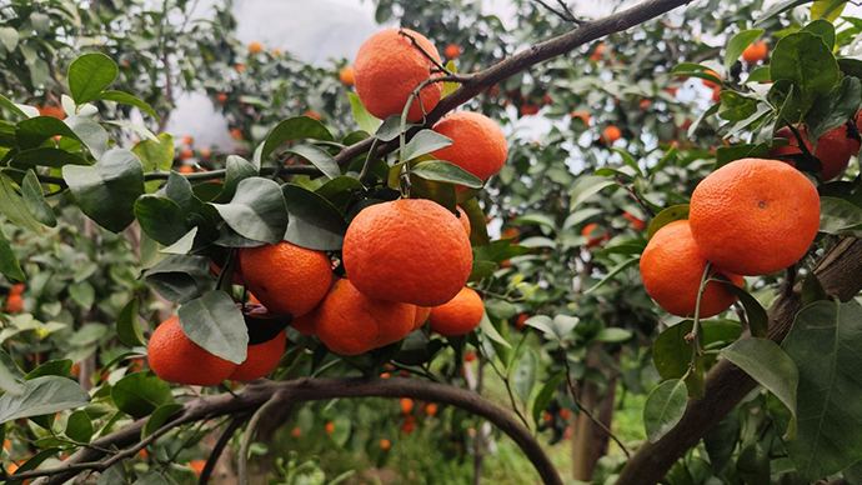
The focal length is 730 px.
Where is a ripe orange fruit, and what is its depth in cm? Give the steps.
Location: (755, 216)
Opposite edges: (691, 223), (818, 209)
Apparent span = √((818 − 691)² + (223 − 209)²) = 128 px
Physical span ≈ 7.1 cm
Distance = focal length × physical span ÷ apparent span = 730 × 7.1 ÷ 128 = 40.5 cm
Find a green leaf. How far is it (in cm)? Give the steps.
Location: (767, 369)
Opposite edges: (740, 340), (795, 428)
Apparent span = √((795 − 740)² + (428 − 340)²) = 104 px
Physical span ≈ 5.4 cm
Distance = focal length × physical span ÷ apparent span = 730 × 5.4 ÷ 104 = 37.9 cm
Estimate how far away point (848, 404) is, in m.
0.382
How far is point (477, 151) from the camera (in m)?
0.491
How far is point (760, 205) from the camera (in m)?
0.402
